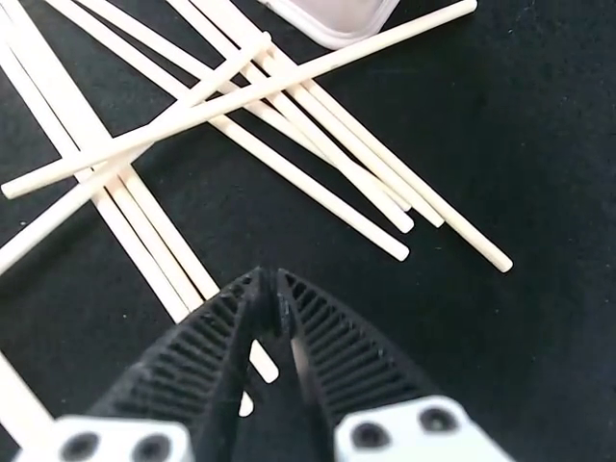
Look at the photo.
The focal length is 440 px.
What distance is there between the point at (x=532, y=266) and the point at (x=602, y=210), in m? Roughly is fine.
Answer:
0.04 m
Range to the point at (x=602, y=210), in m? Roughly is fine.
Answer:
0.18 m
Now find how far the point at (x=525, y=333) is from the point at (x=530, y=159). Report lengths in m. Roughly is fine.
Answer:
0.07 m
